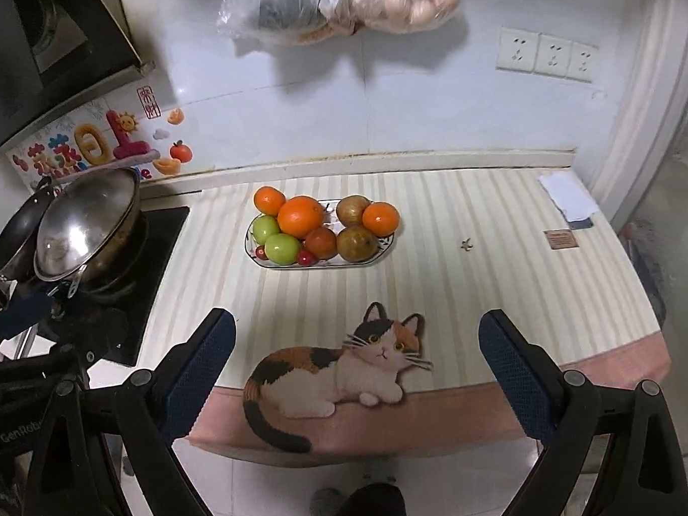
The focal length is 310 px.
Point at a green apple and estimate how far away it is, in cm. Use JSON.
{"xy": [281, 247], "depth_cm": 50.7}
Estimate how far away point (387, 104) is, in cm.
59.5
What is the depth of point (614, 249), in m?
0.51
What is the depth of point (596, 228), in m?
0.55
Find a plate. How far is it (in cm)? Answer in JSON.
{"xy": [331, 217], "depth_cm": 61.3}
